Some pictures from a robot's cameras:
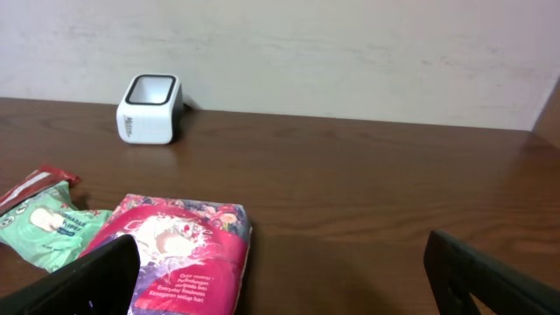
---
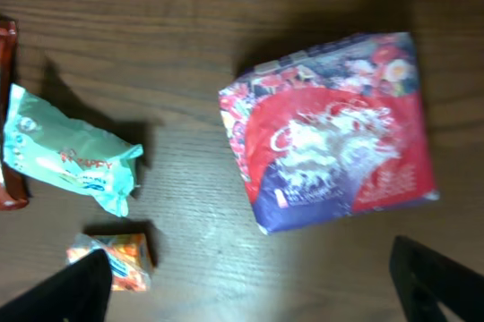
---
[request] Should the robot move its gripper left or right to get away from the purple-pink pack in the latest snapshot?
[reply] Left
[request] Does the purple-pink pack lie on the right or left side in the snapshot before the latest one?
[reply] Left
